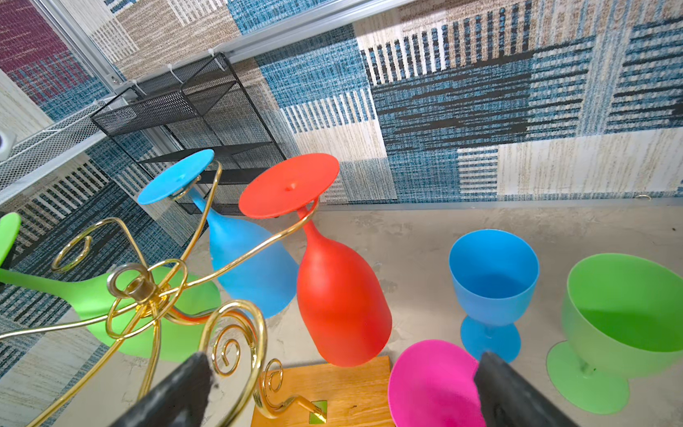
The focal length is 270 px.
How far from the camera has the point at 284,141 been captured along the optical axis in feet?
2.201

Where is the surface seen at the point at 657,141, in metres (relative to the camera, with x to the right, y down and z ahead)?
(0.476, -0.102, 0.411)

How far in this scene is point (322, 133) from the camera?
2.034 ft

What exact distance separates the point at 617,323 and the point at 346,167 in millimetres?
512

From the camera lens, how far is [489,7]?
378mm

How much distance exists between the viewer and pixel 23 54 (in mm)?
579

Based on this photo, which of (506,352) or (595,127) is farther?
(595,127)

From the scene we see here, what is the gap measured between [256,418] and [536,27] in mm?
650

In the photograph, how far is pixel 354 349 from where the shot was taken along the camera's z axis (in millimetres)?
243

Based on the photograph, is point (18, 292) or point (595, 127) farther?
point (18, 292)

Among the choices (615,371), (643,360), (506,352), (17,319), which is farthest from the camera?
(17,319)

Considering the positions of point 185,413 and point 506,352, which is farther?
point 506,352

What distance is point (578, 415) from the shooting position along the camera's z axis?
12.06 inches

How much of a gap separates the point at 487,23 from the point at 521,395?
1.521 ft

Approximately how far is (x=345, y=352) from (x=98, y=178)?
777 mm

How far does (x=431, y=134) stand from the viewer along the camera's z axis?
0.532 meters

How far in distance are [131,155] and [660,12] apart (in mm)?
1042

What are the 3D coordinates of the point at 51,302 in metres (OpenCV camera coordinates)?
(-0.640, 0.184, 0.613)

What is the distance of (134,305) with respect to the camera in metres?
0.184

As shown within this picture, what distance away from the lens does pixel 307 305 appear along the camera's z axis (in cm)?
23.2

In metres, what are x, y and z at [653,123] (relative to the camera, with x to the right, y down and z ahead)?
(0.455, -0.123, 0.399)

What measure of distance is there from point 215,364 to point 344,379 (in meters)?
0.228

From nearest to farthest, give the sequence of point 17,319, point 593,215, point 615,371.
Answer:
1. point 615,371
2. point 593,215
3. point 17,319
